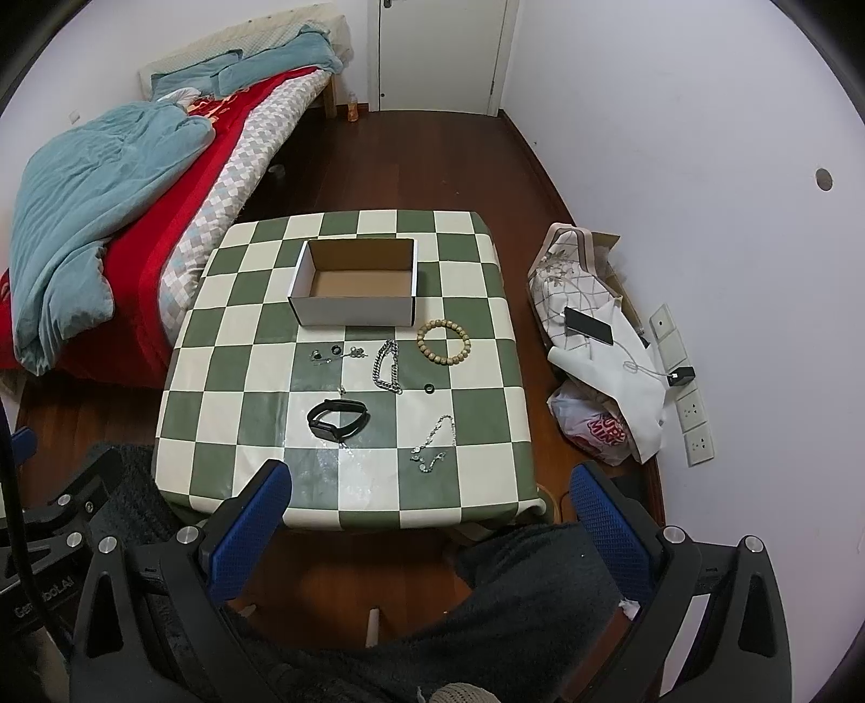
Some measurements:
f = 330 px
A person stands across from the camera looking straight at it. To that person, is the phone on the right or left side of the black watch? left
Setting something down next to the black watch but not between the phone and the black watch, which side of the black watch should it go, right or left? left
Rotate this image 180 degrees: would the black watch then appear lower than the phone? no
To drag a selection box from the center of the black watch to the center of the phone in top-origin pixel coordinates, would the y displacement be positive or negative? negative
